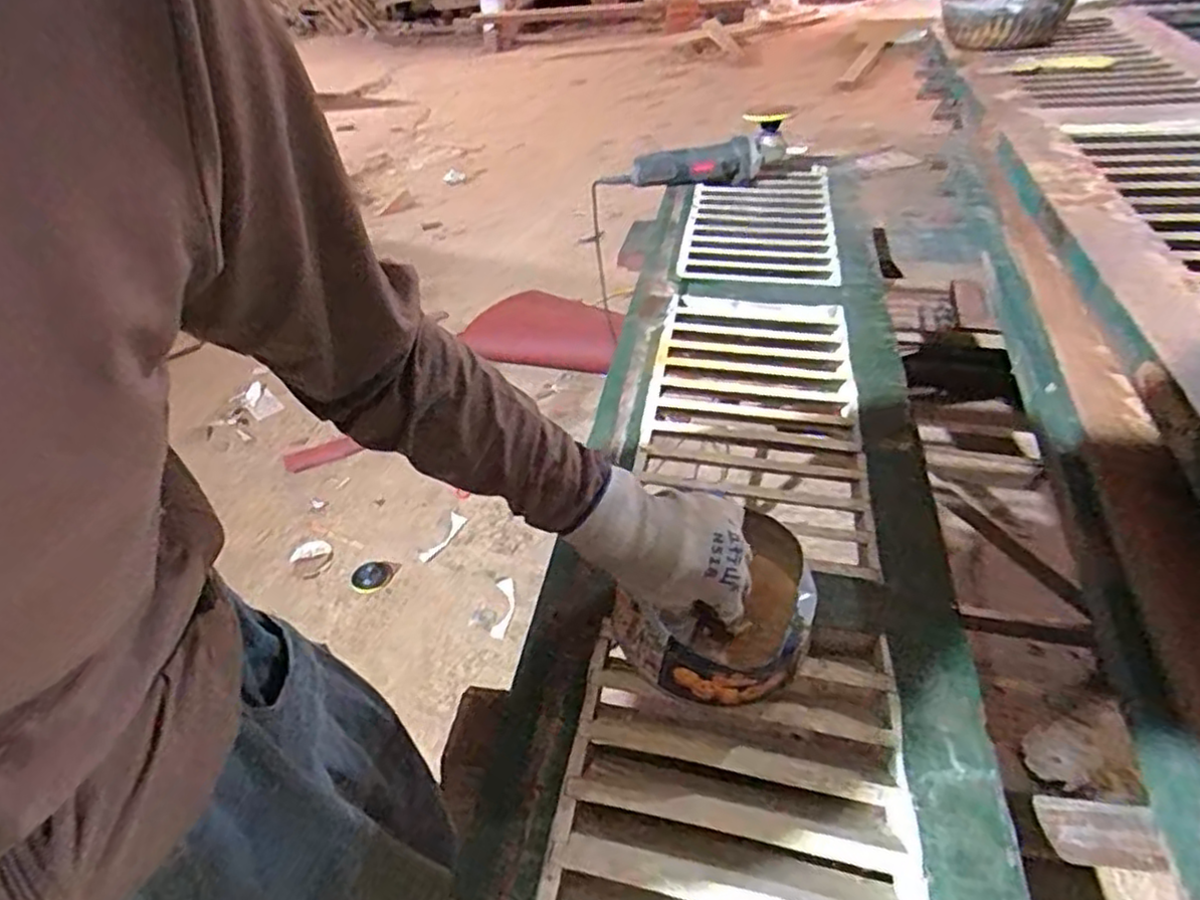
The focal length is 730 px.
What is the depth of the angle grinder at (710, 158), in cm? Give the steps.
Endpoints: (598, 185), (789, 112)
True size ≈ 35.9 cm
Size in the image = √((789 - 598)² + (185 - 112)²) = 204 px
Depth = focal length × true size / size in the image = 730 × 35.9 / 204 = 128.5 cm
